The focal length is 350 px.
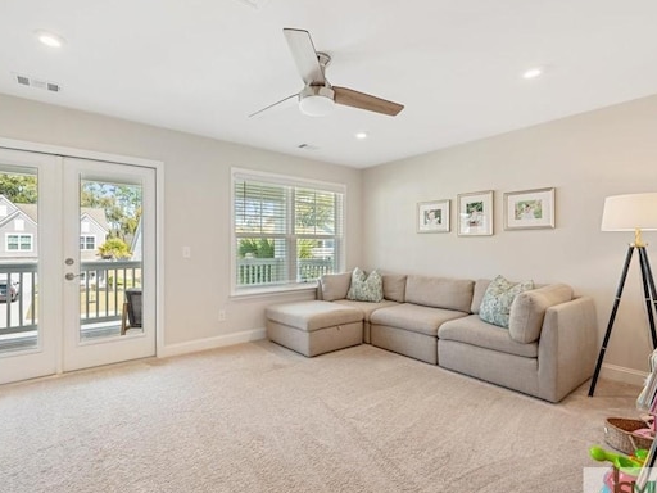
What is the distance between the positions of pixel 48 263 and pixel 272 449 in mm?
2533

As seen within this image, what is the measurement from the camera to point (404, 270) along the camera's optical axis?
16.1 ft

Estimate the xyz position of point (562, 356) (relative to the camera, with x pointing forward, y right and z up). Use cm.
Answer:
(277, 176, -83)

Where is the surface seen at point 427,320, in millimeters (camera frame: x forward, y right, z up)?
(3611, 994, -751)

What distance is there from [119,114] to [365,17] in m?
2.52

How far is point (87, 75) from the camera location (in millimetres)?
2405

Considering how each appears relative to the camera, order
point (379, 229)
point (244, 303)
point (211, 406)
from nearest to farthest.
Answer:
point (211, 406)
point (244, 303)
point (379, 229)

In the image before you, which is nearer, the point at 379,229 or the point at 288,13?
the point at 288,13

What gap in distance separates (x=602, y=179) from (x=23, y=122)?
503cm

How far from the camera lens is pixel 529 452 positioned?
6.76ft

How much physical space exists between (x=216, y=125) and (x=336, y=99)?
69.9 inches

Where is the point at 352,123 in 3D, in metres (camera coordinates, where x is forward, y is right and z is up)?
(3.52, 0.22, 1.23)

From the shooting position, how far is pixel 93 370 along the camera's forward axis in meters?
3.09

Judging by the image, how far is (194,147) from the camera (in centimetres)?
377

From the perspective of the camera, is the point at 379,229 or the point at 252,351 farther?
the point at 379,229

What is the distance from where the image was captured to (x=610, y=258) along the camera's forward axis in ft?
10.6

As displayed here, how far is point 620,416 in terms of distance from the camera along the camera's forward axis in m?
2.56

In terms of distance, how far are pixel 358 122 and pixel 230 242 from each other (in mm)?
1965

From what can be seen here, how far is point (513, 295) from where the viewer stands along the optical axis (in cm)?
323

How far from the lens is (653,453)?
49.5 inches

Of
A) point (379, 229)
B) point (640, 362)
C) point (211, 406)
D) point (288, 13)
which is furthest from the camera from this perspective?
point (379, 229)

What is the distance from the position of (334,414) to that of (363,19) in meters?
2.46

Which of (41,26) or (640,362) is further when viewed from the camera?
(640,362)
